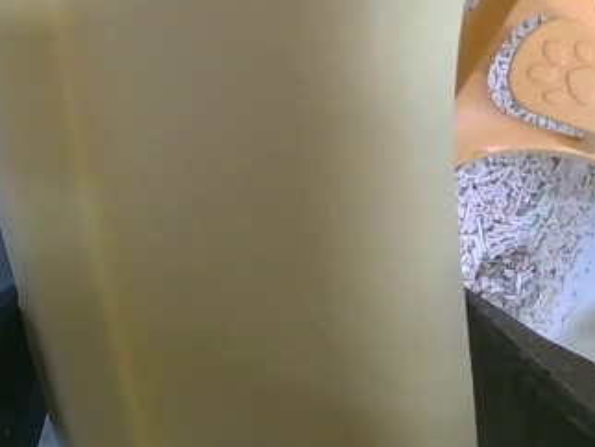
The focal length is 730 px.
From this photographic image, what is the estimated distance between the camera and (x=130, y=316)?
0.106 metres

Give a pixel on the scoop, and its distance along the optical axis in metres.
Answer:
(558, 76), 0.156 metres

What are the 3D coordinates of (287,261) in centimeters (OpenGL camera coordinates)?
(-0.1, -0.5, -9.3)

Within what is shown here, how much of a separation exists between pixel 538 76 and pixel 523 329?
66mm

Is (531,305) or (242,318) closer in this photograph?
(242,318)

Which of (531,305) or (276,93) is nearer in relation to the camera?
(276,93)

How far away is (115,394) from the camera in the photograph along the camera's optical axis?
109 mm

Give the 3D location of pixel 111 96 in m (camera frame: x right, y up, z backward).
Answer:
(-0.025, 0.017, -0.096)

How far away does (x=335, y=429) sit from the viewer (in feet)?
0.321

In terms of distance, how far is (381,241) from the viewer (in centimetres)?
9.0

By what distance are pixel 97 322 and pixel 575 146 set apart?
0.109 m

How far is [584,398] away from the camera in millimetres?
87

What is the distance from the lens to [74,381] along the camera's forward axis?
0.357 feet

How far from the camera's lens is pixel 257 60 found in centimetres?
8.7

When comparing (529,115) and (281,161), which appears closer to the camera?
(281,161)

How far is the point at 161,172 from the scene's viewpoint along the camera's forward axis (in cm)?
9.7

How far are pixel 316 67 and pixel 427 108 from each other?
14 mm
